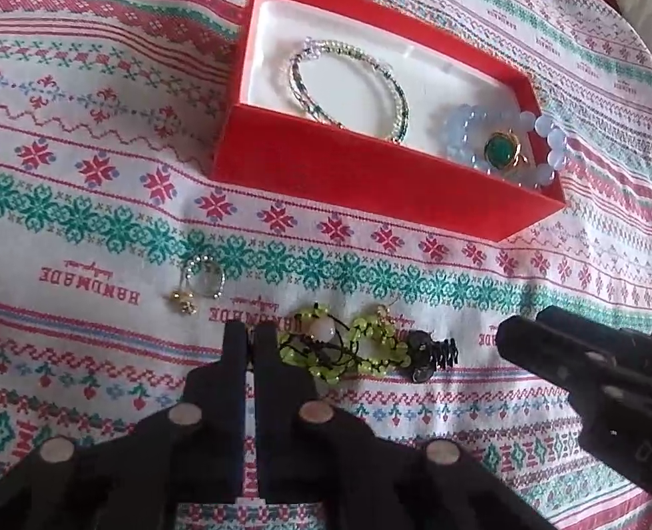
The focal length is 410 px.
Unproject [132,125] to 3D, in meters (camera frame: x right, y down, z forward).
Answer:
(-0.082, -0.060, 0.155)

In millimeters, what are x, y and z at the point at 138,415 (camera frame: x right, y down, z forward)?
(-66, 57, 131)

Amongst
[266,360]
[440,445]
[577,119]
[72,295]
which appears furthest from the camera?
[577,119]

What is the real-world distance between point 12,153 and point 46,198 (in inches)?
1.05

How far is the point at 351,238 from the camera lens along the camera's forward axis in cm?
19.4

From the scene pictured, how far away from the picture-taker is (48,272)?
0.419 feet

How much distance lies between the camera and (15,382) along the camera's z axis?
0.12 m

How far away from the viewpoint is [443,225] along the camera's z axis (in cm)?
21.3

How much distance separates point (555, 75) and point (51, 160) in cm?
43.9

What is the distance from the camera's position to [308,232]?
186mm

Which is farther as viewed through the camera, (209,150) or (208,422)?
(209,150)

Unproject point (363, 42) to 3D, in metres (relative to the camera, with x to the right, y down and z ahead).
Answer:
(0.023, -0.113, 0.189)

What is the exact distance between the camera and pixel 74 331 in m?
0.13

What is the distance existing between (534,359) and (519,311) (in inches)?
3.18

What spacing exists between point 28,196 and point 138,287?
0.06 m

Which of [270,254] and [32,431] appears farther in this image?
[270,254]

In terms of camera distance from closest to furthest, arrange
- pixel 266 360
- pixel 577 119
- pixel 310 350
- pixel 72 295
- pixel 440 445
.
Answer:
pixel 440 445 < pixel 266 360 < pixel 72 295 < pixel 310 350 < pixel 577 119

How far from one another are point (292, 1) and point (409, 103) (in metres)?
0.08

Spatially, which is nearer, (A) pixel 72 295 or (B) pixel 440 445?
(B) pixel 440 445

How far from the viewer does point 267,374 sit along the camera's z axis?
99 millimetres

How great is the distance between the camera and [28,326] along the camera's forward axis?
0.395 feet

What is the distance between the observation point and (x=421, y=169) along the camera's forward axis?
16.4 centimetres

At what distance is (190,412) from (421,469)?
0.05 m
